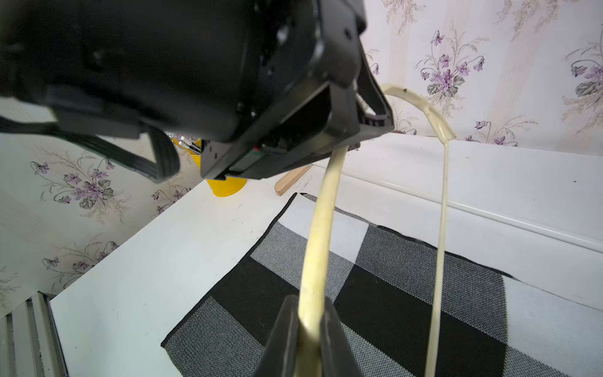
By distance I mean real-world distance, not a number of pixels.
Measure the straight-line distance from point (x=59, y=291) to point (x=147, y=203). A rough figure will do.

0.23 m

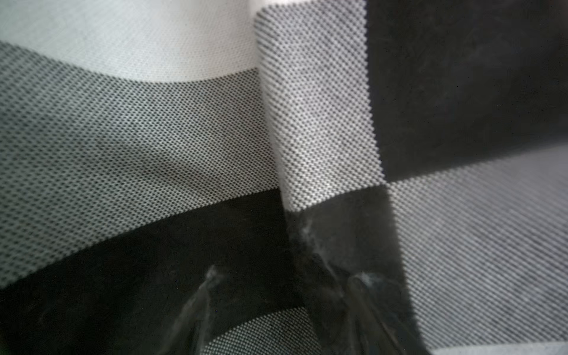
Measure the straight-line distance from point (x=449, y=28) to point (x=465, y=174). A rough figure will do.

0.05 m

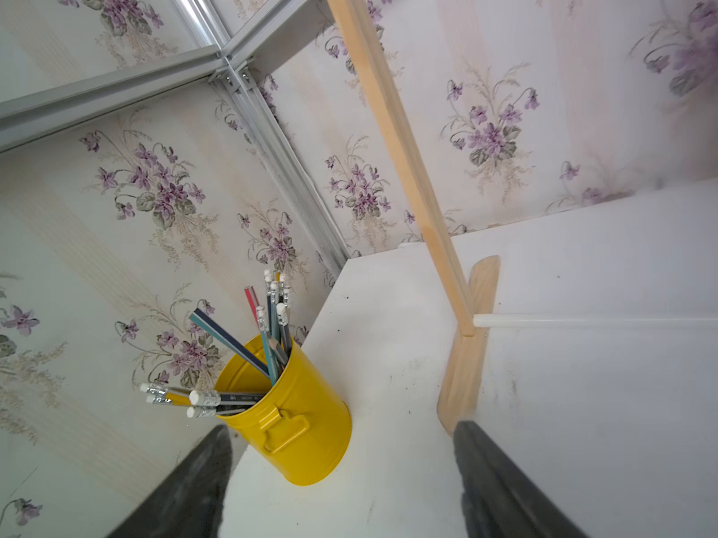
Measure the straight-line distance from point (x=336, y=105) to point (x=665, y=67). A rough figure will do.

0.40 m

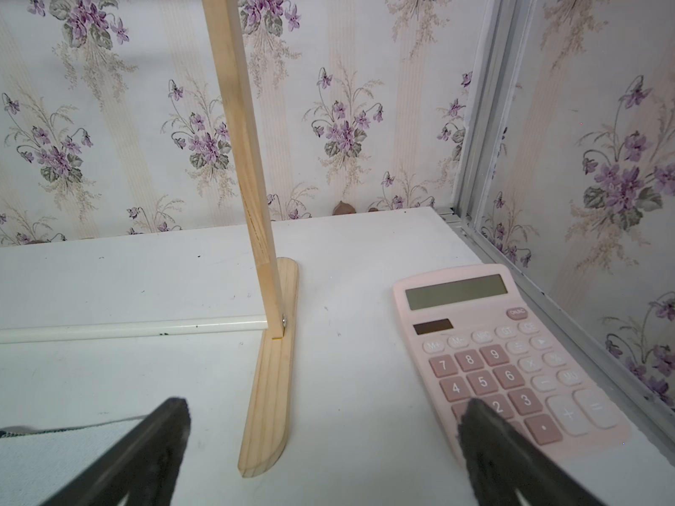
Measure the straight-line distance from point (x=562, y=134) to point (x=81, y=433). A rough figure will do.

0.54 m

